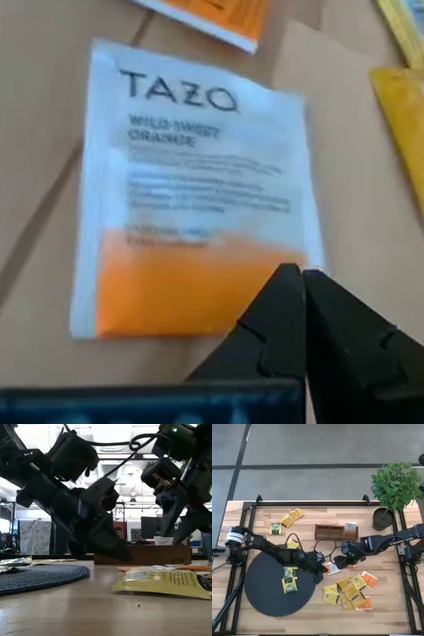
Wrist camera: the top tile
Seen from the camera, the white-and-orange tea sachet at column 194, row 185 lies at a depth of 13 centimeters.
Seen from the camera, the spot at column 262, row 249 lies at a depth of 13 centimeters.
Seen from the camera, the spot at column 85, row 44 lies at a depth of 14 centimeters.
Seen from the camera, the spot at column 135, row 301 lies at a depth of 11 centimeters.
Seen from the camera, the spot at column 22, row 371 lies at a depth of 10 centimeters.
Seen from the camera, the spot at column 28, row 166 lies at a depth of 12 centimeters.
